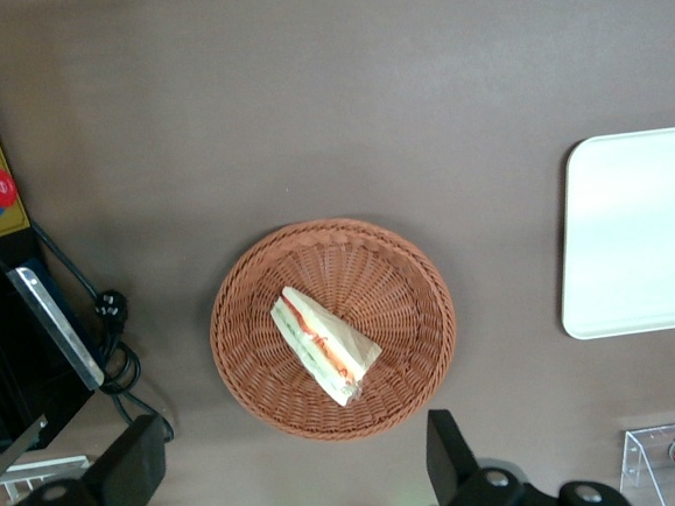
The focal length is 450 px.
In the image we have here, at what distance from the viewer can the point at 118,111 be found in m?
0.517

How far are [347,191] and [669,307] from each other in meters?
0.463

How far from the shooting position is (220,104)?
0.517m

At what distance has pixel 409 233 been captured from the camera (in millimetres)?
561

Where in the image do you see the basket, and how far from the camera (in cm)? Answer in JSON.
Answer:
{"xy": [248, 369], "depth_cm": 57.5}

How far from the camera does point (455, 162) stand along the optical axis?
537 millimetres

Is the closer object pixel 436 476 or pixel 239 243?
pixel 436 476

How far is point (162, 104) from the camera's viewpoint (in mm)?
516

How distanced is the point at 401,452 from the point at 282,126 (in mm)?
482

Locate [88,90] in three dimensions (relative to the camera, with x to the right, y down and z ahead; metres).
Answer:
(-0.274, -0.179, 0.511)

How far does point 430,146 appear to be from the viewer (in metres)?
0.532

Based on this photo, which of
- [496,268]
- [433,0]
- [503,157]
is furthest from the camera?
[496,268]

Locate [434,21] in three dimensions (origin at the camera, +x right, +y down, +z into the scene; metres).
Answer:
(0.106, -0.252, 0.496)

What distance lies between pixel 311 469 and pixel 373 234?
0.378 metres

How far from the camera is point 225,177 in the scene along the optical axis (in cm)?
53.9

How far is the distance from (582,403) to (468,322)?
0.223 m

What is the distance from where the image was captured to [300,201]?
548 millimetres

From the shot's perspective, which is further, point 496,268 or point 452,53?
point 496,268
